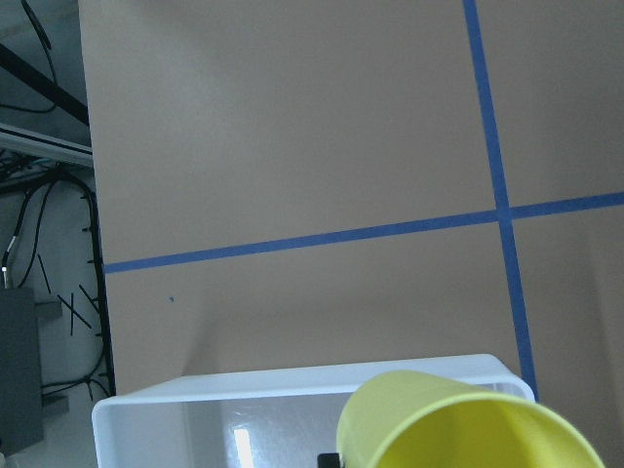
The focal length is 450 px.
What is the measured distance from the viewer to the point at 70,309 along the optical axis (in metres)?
1.381

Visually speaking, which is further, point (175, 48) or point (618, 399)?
point (175, 48)

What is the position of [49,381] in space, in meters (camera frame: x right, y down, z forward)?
(-0.816, 0.450, 1.401)

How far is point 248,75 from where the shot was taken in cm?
43.7

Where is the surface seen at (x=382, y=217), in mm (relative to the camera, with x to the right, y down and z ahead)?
(61, -16, 396)

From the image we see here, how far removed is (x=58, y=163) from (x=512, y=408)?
1506 mm

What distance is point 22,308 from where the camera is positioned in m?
1.275

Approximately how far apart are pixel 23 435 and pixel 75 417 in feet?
0.510

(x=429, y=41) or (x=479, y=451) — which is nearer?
(x=479, y=451)

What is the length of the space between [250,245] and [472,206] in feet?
0.664

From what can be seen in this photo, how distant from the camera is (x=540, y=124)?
361mm

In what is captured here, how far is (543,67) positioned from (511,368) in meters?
0.242

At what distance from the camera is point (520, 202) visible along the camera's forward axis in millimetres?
364

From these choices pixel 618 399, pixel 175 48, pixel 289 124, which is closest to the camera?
pixel 618 399

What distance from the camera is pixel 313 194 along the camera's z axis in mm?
414

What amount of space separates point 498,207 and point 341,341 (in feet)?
0.575

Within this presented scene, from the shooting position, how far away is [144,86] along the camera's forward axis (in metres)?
0.470

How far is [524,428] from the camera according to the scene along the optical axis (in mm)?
179

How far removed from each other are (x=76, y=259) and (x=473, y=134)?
1.324 metres

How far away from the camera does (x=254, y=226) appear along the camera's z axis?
0.430 meters

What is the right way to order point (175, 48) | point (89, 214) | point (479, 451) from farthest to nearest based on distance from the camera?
1. point (89, 214)
2. point (175, 48)
3. point (479, 451)

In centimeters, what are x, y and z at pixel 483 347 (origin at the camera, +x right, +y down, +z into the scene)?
(13.9, 9.0, 36.9)
